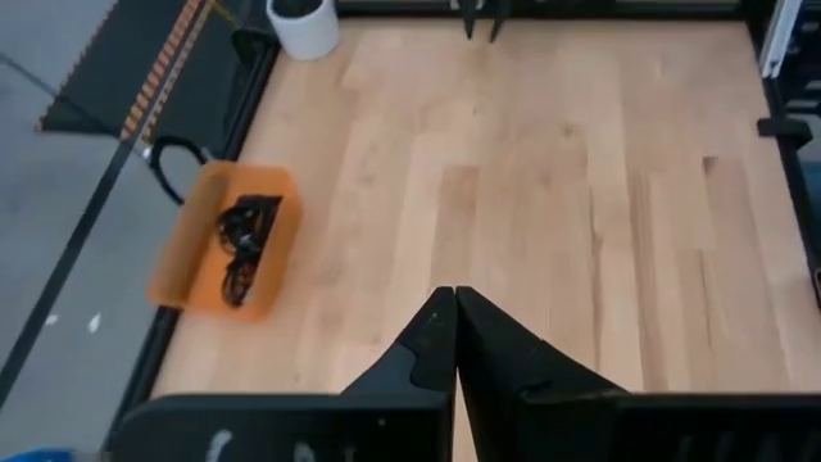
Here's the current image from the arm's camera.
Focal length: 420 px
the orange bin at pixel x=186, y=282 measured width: 14.1 centimetres
